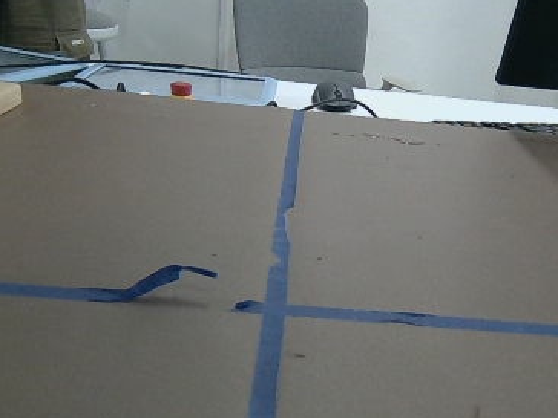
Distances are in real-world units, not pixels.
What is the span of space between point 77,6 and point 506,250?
153.9 centimetres

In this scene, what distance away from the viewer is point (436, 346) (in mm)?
301

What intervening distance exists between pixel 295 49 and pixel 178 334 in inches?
76.83

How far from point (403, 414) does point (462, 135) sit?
452 millimetres

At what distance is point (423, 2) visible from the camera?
248.4 cm

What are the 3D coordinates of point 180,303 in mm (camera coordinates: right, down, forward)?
(-44, 43, 322)

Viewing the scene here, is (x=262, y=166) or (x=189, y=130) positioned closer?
(x=262, y=166)

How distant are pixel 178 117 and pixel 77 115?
0.08 meters

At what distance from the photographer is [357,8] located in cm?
218.6

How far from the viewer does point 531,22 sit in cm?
70.9

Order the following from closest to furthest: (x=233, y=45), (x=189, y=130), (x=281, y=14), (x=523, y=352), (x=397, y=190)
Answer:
1. (x=523, y=352)
2. (x=397, y=190)
3. (x=189, y=130)
4. (x=281, y=14)
5. (x=233, y=45)

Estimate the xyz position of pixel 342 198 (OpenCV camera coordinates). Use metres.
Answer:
(0.042, -0.007, 0.470)

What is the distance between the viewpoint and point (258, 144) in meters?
0.57

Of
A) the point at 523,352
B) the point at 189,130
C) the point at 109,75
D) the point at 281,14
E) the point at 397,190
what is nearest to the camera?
the point at 523,352

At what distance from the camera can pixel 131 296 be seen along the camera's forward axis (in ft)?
1.06

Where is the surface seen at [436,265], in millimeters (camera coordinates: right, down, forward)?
(86, 31, 380)

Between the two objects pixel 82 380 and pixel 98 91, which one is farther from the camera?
pixel 98 91

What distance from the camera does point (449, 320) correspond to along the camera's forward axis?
32.2cm

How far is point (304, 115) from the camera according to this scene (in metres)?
0.67

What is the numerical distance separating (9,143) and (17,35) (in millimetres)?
1255

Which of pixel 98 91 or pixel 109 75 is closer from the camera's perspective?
pixel 98 91

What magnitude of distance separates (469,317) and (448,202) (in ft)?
0.53

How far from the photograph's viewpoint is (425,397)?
265 mm
